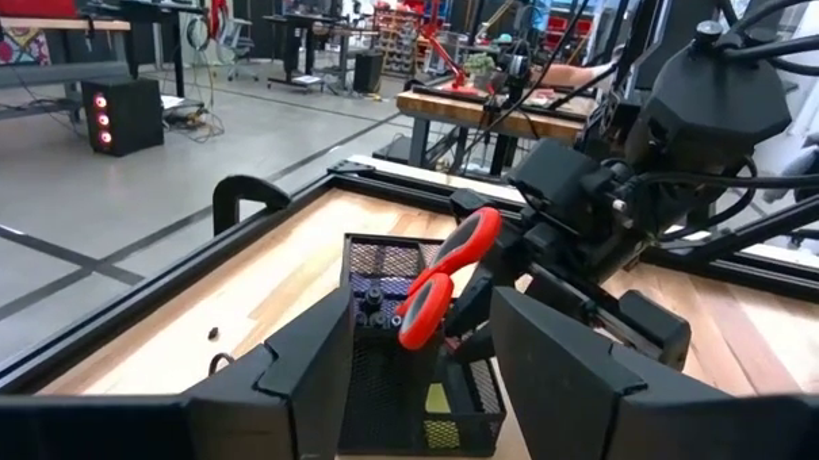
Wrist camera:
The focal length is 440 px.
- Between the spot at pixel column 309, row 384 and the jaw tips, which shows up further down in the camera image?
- In the camera image, the spot at pixel column 309, row 384 appears further down.
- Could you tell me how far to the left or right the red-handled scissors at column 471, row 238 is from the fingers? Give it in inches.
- Close to 1.1 in right.
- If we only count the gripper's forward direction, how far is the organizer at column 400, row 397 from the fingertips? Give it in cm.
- 11.0 cm along the approach axis.
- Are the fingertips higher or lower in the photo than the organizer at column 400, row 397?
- The fingertips are higher in the photo.
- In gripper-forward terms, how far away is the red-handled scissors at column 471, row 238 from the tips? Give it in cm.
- Around 9.6 cm forward.
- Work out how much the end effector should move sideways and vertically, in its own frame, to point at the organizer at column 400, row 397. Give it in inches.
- You'd move 0.2 in left and 4.7 in down.
